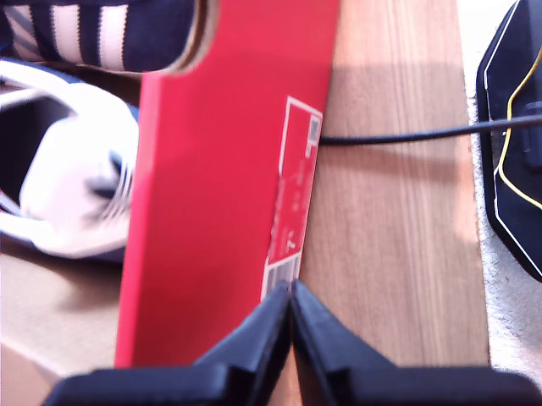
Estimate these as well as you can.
pixel (380, 313) z distance from camera:
19.0 centimeters
pixel (476, 315) range from camera:
17.2 centimeters
range offset pixel (384, 326) behind pixel (308, 304):
8.0 centimeters
depth at pixel (389, 238):
18.5 centimeters
distance from camera to pixel (419, 272):
18.0 centimeters
